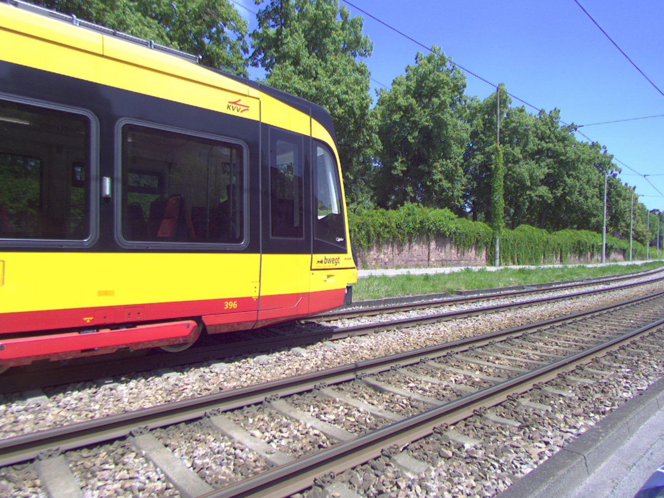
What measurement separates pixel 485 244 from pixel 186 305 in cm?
2983

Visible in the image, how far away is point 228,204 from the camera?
25.7 feet

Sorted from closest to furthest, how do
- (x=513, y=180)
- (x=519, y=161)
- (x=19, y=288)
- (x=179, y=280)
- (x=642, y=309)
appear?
(x=19, y=288) → (x=179, y=280) → (x=642, y=309) → (x=513, y=180) → (x=519, y=161)

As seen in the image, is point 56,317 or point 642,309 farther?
point 642,309

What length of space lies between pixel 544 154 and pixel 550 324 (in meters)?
44.7

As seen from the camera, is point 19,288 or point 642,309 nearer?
point 19,288

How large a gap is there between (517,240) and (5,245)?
35.7 m

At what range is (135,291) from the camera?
4.44 metres

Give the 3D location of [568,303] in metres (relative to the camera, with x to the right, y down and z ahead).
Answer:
(6.65, 1.48, 12.87)

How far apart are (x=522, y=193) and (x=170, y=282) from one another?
130 ft

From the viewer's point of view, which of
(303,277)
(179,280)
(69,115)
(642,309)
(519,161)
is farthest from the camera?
(519,161)

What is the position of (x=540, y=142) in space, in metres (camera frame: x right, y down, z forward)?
(22.52, -11.13, 49.37)

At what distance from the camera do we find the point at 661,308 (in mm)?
12852

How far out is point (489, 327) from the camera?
8629mm

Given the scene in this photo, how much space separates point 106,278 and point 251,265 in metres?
1.66

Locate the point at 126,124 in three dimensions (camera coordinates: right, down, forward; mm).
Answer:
(-2081, -1213, 4433)

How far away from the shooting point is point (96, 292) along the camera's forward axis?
427cm

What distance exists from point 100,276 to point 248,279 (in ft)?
5.56

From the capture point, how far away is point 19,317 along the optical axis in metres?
3.81

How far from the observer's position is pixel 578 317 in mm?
10177

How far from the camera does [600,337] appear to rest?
8151mm

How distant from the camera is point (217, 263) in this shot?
5.12m
